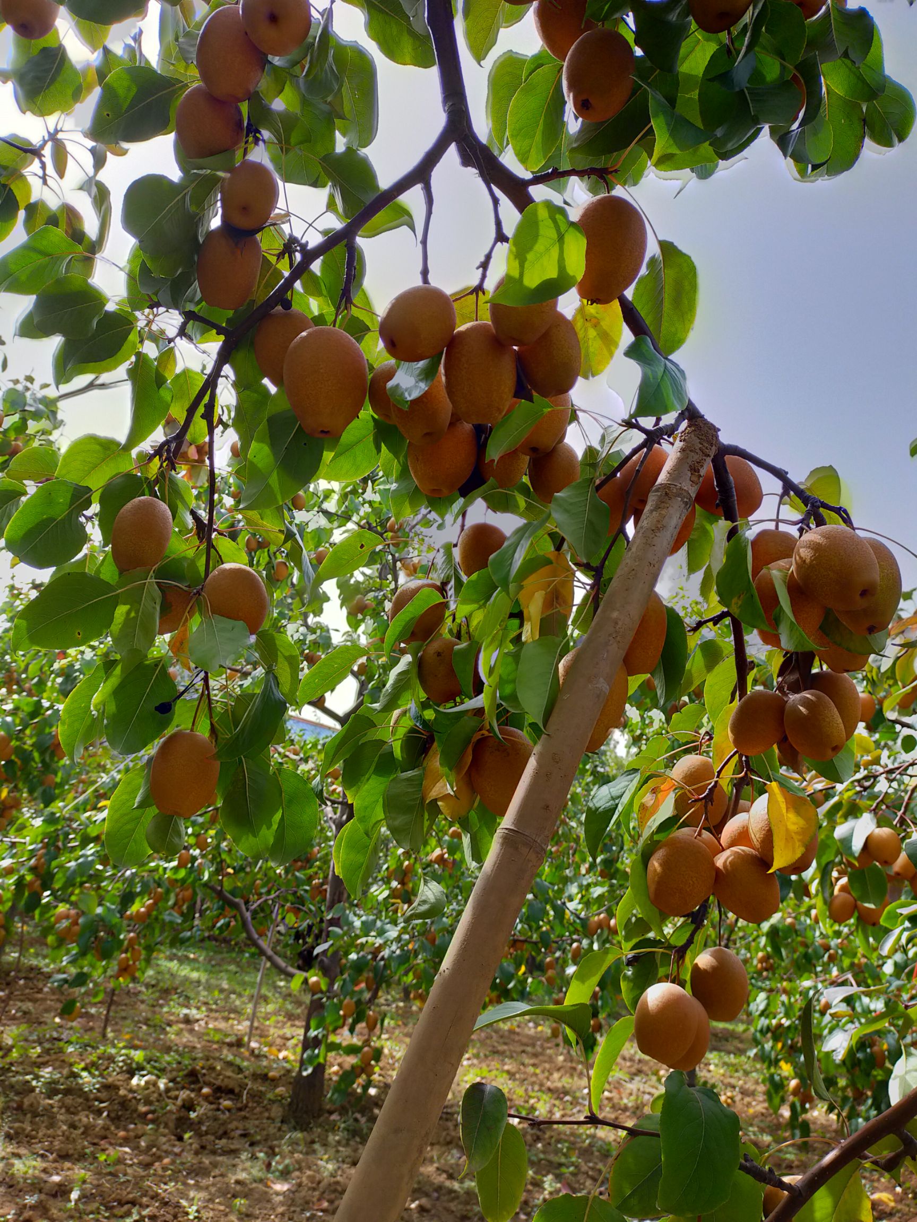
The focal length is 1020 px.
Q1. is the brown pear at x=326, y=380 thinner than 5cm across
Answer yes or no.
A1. no

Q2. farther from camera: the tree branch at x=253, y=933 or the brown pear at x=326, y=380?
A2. Looks like the tree branch.

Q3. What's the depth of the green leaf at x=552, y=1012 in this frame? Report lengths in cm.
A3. 74.0cm from the camera.

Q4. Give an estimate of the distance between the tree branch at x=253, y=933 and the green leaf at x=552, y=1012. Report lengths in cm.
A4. About 337.3cm apart.

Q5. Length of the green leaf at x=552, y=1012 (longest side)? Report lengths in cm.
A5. I'd say 8.3cm.

